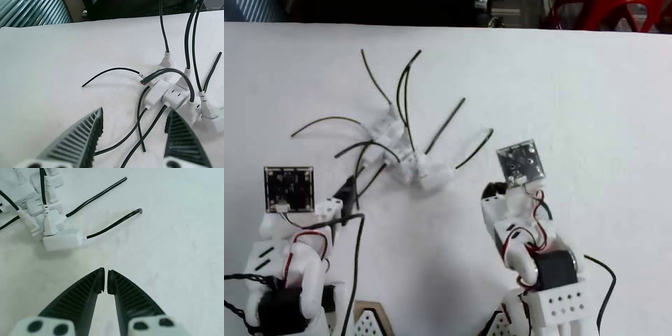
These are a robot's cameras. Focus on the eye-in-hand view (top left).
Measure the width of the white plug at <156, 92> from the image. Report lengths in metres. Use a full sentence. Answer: The breadth of the white plug at <156, 92> is about 0.019 metres.
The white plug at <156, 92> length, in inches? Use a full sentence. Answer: Based on the photo, the length of the white plug at <156, 92> is estimated at 2.1 inches.
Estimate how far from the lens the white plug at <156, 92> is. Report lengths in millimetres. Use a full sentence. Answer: From the viewpoint of this photo, the white plug at <156, 92> is 240 millimetres away.
